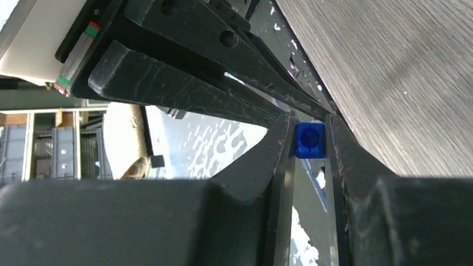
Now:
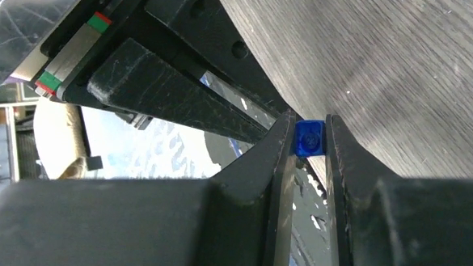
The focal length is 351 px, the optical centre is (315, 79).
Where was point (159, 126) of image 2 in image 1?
[222, 126]
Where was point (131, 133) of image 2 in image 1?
[193, 133]
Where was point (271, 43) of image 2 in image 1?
[334, 50]
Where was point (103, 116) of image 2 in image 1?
[163, 117]
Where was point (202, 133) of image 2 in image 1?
[265, 132]
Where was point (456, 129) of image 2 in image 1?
out of view
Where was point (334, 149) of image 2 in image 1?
on the gripper
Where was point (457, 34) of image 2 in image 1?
out of view
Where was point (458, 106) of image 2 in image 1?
out of view
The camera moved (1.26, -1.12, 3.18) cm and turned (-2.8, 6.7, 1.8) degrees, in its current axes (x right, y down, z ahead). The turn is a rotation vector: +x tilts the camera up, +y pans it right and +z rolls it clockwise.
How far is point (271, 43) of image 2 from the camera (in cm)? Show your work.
Same point in image 1: (334, 50)
Lens distortion: small
With the camera's turn undone = (334, 50) rotated by (2.8, -6.7, -1.8) degrees = (292, 33)
Shift in x = 292 - 271 = 21 px
Pixels from centre = 292 - 315 = -23 px
Depth = (focal length * move right - pixels from centre * move ahead) / shift = (351 * 1.26 - (-23) * 3.18) / 21 = (442.26 - (-73.14)) / 21 = 515.4 / 21 = 24.5 cm
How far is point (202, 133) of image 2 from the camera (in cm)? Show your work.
Same point in image 1: (265, 132)
Lens distortion: small
With the camera's turn undone = (265, 132) rotated by (2.8, -6.7, -1.8) degrees = (224, 118)
Shift in x = 224 - 202 = 22 px
Pixels from centre = 224 - 315 = -91 px
Depth = (focal length * move right - pixels from centre * move ahead) / shift = (351 * 1.26 - (-91) * 3.18) / 22 = (442.26 - (-289.38)) / 22 = 731.64 / 22 = 33.3 cm
